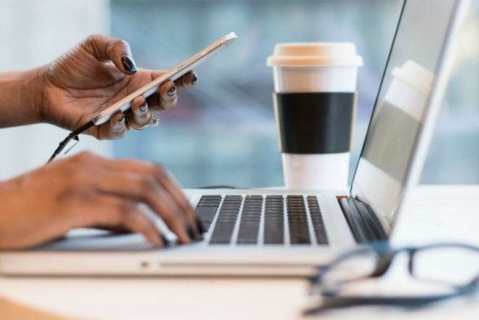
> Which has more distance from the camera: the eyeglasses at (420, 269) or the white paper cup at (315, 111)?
Looks like the white paper cup.
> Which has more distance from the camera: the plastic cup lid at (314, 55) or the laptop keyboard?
Looks like the plastic cup lid.
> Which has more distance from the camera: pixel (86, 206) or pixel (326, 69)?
Looks like pixel (326, 69).
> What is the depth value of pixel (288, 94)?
Around 111.1 centimetres.
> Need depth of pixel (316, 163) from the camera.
Roughly 111.3 centimetres from the viewpoint.
